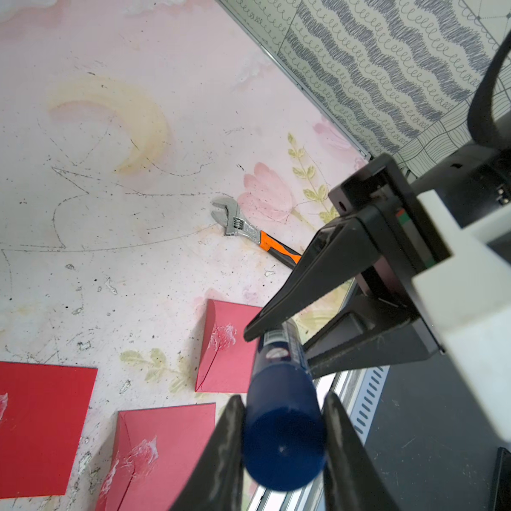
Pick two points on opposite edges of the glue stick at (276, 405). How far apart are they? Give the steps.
Physical span ≈ 2.1 cm
Opposite edges: (246, 405), (318, 405)
Span in pixels = 318 − 246 = 72 px
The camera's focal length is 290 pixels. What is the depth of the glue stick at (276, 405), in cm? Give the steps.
Distance = focal length × physical span ÷ span in pixels = 290 × 2.1 ÷ 72 = 8.5 cm
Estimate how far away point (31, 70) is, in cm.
38.4
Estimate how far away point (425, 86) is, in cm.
56.2
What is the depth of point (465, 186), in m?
0.141
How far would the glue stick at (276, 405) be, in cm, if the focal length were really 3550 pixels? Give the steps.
Distance = focal length × physical span ÷ span in pixels = 3550 × 2.1 ÷ 72 = 103.5 cm
